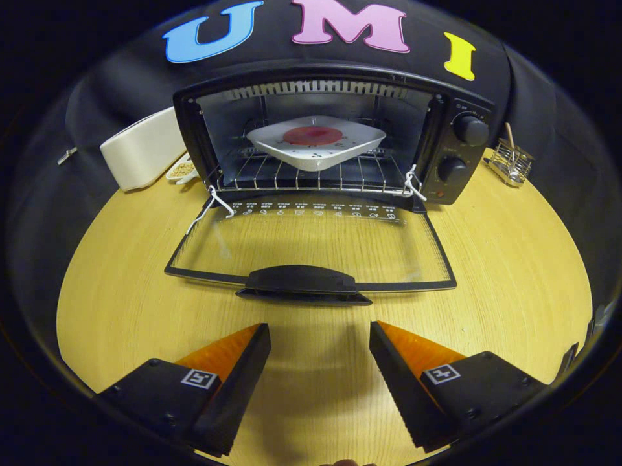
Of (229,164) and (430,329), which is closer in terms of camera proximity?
(430,329)

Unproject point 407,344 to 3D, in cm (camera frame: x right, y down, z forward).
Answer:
(5.6, 7.5, 9.9)

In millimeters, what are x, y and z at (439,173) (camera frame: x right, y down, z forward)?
(142, -79, 197)

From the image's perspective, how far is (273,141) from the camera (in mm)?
239

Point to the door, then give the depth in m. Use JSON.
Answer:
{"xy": [315, 249], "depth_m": 0.221}

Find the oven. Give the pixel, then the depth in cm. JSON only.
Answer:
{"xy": [464, 155], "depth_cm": 17.4}

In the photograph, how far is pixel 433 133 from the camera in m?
0.165

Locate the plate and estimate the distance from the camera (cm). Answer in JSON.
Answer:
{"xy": [315, 141], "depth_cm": 23.3}

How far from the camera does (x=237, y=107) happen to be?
0.774 feet

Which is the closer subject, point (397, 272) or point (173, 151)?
point (397, 272)

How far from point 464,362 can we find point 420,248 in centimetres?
17.2

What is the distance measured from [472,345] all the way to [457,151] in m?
0.232

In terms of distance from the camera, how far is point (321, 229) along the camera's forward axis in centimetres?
23.9

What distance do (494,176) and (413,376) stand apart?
531 mm

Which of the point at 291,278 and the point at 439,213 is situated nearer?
the point at 291,278

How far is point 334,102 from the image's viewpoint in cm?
28.0

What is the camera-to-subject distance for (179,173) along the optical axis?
33.4cm

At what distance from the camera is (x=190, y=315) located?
7.00 inches

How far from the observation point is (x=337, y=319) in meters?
0.171

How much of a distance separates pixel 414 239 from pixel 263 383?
230mm
